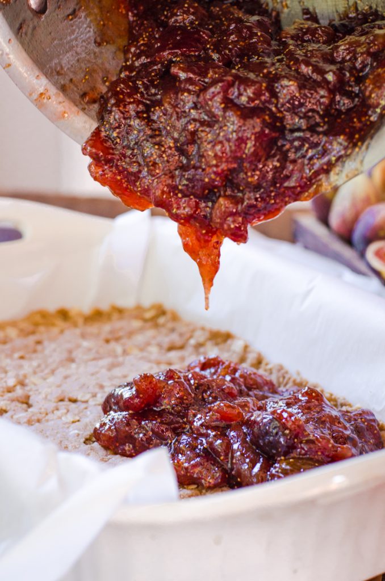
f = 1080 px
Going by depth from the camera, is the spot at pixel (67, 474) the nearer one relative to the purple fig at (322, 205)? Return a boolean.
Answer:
True
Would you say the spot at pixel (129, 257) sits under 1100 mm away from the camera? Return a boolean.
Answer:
True
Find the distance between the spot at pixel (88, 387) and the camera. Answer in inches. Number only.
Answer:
26
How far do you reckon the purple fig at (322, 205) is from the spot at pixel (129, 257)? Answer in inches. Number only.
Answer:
6
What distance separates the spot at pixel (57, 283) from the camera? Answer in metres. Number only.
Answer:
0.77
